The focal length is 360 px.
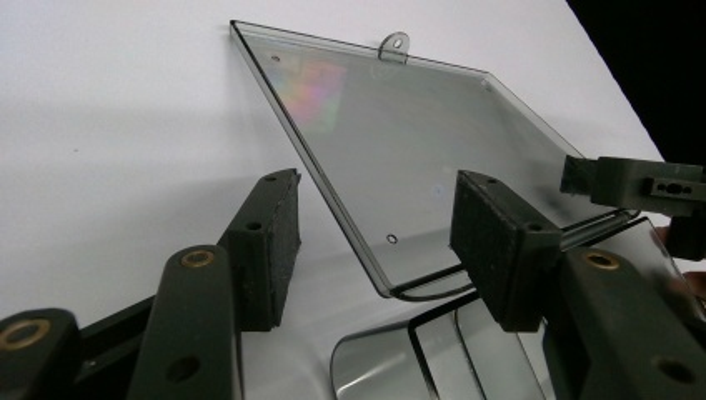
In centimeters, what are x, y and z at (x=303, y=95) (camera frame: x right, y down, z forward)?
(-2.0, -4.3, 14.9)

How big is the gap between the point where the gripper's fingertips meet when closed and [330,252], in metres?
0.030

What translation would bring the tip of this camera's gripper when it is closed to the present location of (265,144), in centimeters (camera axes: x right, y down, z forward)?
(-4.2, -2.3, 2.1)

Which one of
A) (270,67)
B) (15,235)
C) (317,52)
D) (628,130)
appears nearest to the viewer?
(15,235)

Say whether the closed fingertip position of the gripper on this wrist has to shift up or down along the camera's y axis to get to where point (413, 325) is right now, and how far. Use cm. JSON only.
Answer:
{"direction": "down", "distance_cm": 2.6}

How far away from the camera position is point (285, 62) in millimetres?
152

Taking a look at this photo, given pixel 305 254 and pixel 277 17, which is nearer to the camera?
pixel 305 254

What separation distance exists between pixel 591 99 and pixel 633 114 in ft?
0.388

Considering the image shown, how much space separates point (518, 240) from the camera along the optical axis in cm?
6.9

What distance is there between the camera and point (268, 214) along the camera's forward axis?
3.01 inches

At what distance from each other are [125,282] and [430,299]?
7.8 centimetres

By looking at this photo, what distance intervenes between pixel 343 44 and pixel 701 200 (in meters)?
0.178

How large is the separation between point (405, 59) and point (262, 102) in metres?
0.100

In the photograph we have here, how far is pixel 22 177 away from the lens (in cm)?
9.0

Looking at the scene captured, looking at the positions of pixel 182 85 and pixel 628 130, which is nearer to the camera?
pixel 182 85

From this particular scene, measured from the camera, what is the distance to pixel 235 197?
0.388 feet

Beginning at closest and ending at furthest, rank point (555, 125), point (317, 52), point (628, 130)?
1. point (317, 52)
2. point (555, 125)
3. point (628, 130)

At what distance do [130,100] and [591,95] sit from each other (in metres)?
0.428

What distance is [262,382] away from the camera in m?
0.101

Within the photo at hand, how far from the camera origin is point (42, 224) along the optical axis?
0.088 meters

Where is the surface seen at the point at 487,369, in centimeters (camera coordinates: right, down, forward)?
(5.4, 6.8, 14.5)

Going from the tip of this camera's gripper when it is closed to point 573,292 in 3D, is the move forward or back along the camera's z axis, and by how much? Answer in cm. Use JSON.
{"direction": "back", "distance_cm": 5.3}

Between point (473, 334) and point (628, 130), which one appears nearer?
point (473, 334)

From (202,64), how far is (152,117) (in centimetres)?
3.1

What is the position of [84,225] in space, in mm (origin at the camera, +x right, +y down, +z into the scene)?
(-70, 7, 93)

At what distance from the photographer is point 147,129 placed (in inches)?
4.39

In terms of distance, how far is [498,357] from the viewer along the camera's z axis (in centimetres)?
15.1
